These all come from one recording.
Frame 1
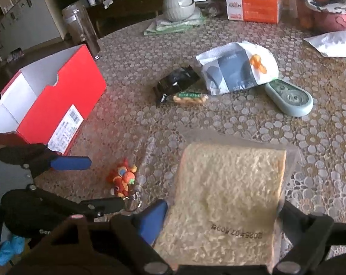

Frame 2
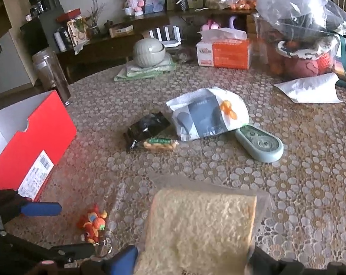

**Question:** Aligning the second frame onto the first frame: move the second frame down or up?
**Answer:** up

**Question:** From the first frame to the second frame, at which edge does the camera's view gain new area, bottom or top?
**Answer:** top

